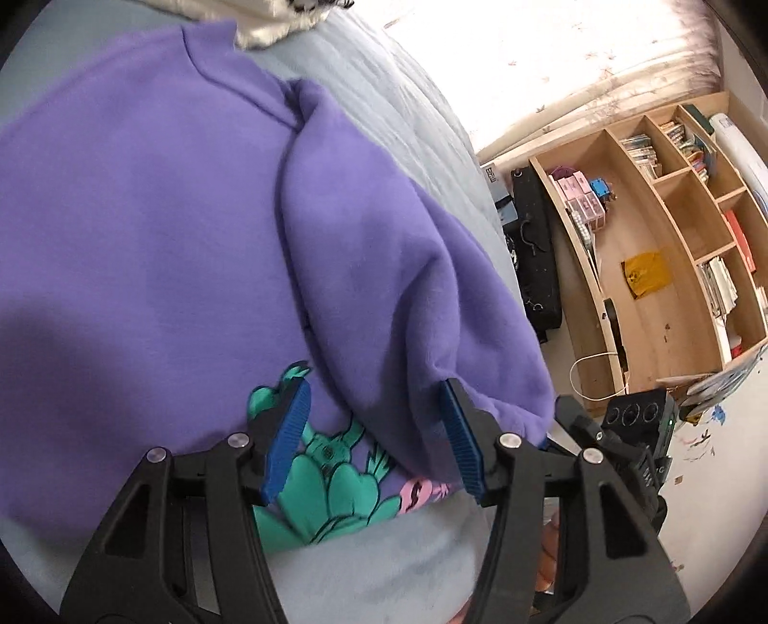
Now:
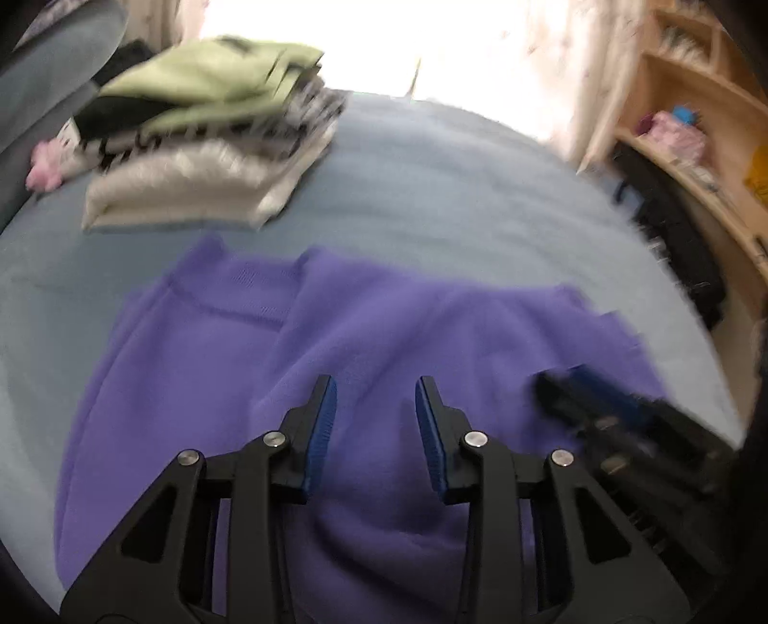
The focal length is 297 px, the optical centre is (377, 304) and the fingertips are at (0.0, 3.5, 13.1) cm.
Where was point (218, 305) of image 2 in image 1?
[212, 75]
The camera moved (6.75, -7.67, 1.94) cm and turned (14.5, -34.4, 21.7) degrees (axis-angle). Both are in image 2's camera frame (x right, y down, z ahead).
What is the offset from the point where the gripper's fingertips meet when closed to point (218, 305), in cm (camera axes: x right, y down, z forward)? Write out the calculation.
In image 1: (212, 75)
Lens distortion: too large to triangulate
Depth by eye ~ 19.1 cm
Right of the camera ~ -11.4 cm
Down from the camera ~ 0.0 cm
From the fingertips = (right, down, depth) - fingertips = (-11.4, 0.0, 19.1) - (0.0, 3.5, 13.1) = (-11.4, -3.5, 6.0) cm
Between the fingers? no
